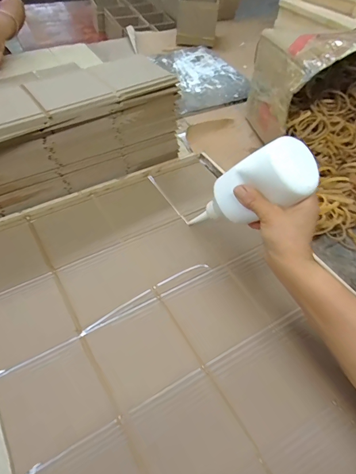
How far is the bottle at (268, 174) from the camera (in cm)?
40.7
